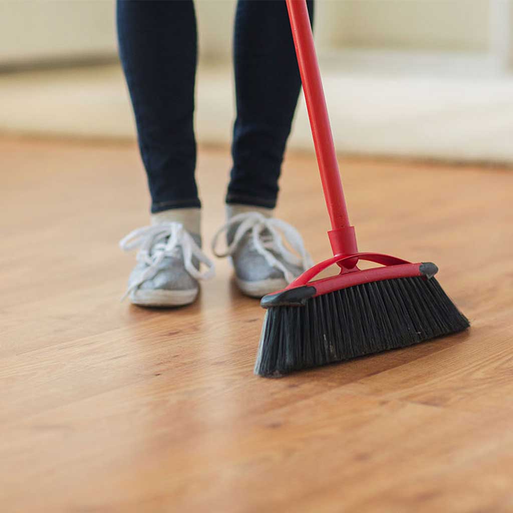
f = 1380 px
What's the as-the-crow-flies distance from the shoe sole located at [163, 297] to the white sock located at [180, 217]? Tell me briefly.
Around 0.14 metres, point to point.
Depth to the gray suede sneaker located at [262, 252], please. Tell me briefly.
That's 1.91 metres.
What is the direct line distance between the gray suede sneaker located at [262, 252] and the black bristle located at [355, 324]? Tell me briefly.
That's roughly 0.33 metres.
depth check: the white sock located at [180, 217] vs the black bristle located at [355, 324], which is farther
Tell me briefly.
The white sock is the more distant one.
